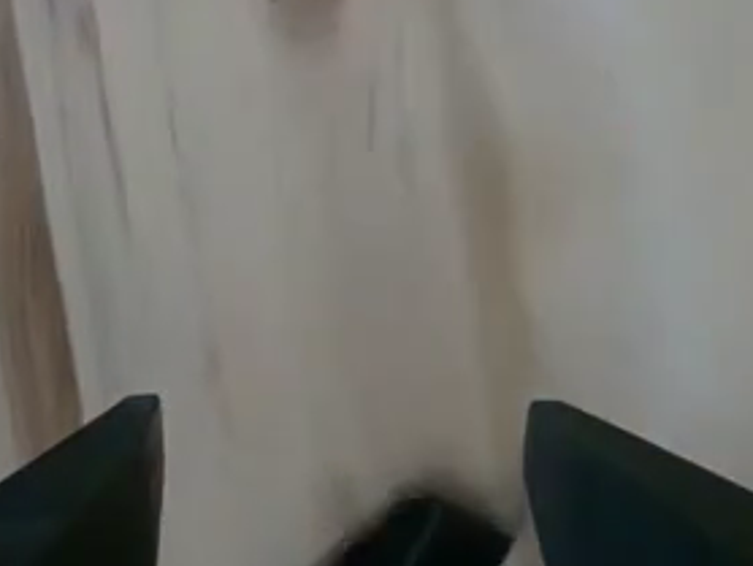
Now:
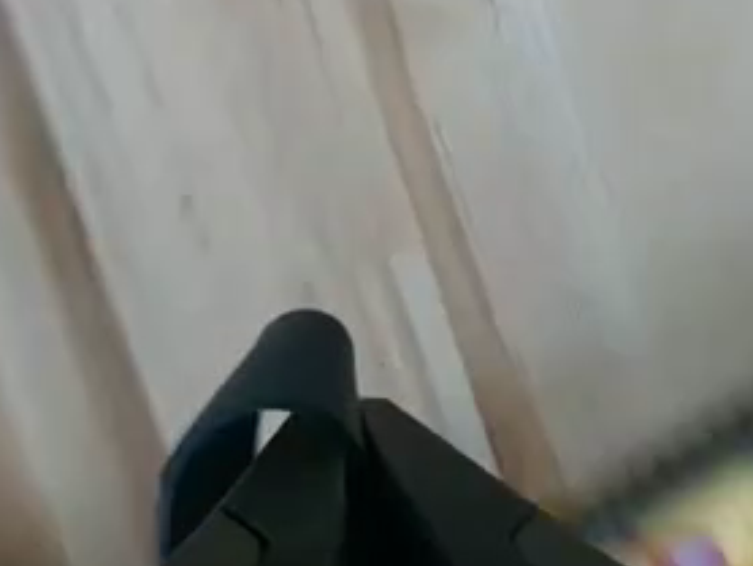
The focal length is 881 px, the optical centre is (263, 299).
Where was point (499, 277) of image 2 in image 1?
hidden
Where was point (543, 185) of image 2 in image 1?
[653, 402]
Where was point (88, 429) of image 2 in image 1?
out of view
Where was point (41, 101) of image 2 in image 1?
[46, 201]
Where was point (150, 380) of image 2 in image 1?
hidden
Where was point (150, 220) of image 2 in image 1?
[161, 369]
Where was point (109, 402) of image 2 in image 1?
out of view
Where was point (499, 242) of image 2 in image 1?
hidden
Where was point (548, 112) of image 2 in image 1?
[669, 320]
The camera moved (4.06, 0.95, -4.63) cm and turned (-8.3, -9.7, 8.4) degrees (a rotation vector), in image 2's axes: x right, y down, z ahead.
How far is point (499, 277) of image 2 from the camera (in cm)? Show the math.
In image 1: hidden, so can't triangulate
Depth ≈ 21.1 cm
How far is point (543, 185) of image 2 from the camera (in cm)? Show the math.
In image 1: (653, 402)
Lens distortion: small
Corrected for the turn = (653, 402) rotated by (8.3, 9.7, -8.4) degrees = (849, 203)
Disparity in x = 849 - 543 = 306 px
Pixels from centre = 849 - 263 = 586 px
Depth = (focal length × move right - pixels from centre × move ahead) / disparity = (881 × 4.06 - 586 × (-4.63)) / 306 = (3576.86 - (-2713.18)) / 306 = 6290.04 / 306 = 20.6 cm
